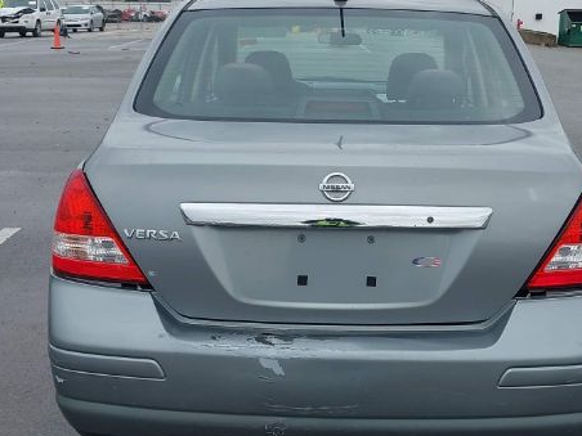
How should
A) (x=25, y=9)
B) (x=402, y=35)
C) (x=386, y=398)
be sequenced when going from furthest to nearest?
(x=25, y=9) → (x=402, y=35) → (x=386, y=398)

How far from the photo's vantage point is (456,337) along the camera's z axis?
2811 mm

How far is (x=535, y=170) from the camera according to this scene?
2.87 meters

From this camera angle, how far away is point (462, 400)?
276 centimetres

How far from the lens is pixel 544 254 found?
2823mm

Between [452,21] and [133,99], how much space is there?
1.34 m

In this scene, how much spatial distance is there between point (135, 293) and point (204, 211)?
0.34 meters

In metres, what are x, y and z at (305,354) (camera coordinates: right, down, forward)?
(0.04, 0.39, 2.77)

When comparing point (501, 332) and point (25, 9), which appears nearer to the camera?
point (501, 332)

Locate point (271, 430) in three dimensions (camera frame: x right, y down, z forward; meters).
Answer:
(-0.06, 0.62, 2.81)

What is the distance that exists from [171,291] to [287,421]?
1.68 ft

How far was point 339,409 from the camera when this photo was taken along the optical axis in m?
2.76

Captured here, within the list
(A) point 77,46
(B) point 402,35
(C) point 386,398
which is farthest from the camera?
(A) point 77,46

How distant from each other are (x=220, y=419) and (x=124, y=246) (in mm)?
589

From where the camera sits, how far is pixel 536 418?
279 centimetres

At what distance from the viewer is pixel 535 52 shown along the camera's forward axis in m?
40.8

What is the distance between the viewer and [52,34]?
46.4 metres

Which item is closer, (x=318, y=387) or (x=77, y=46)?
(x=318, y=387)

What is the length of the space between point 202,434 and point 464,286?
89 cm

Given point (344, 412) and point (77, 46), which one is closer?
point (344, 412)

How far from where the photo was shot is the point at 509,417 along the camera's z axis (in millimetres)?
2778

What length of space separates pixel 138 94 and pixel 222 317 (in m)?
1.11

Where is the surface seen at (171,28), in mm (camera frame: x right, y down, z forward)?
(-474, -756, 3863)
